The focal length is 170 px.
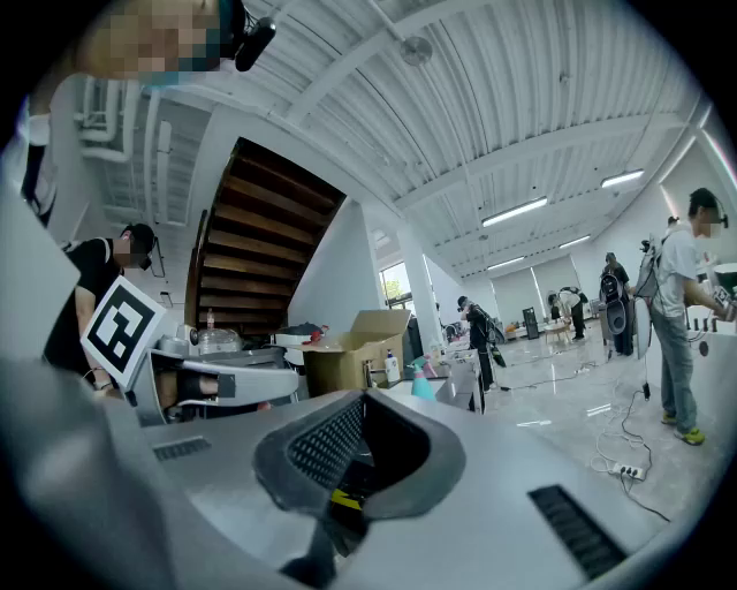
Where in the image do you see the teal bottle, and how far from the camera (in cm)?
[422, 380], 47.7 cm

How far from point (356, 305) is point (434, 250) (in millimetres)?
2773

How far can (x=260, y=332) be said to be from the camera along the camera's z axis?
2208mm

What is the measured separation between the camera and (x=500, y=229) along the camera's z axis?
2.724 metres

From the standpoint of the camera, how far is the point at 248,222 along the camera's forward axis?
4.513 ft

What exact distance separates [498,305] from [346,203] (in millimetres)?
4229

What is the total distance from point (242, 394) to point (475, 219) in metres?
3.811

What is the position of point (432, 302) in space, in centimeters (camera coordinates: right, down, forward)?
(81.5, 1.9, 216.0)

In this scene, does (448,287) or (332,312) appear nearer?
(332,312)

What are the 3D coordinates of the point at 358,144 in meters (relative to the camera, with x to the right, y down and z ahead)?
(-0.098, -1.489, 1.327)

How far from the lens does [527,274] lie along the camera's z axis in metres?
3.416

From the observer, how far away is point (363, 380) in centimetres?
90.3

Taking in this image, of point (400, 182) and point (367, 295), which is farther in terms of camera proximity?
point (400, 182)

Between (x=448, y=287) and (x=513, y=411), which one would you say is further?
(x=448, y=287)

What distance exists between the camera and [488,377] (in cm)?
209.6

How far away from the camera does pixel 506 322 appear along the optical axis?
145.92 inches

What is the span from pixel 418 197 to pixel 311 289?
5.992ft

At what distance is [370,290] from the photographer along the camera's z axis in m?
1.680
